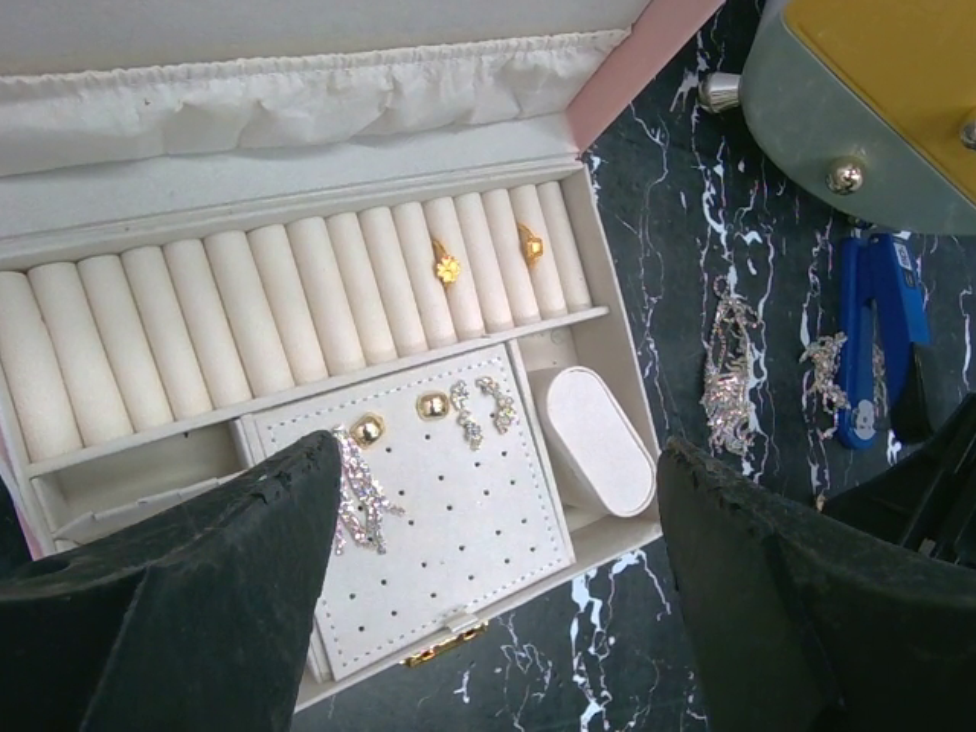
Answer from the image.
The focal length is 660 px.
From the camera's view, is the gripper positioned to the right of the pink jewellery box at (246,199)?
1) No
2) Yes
2
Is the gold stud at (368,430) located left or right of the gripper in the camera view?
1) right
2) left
2
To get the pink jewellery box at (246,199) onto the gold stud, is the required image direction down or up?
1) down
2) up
1
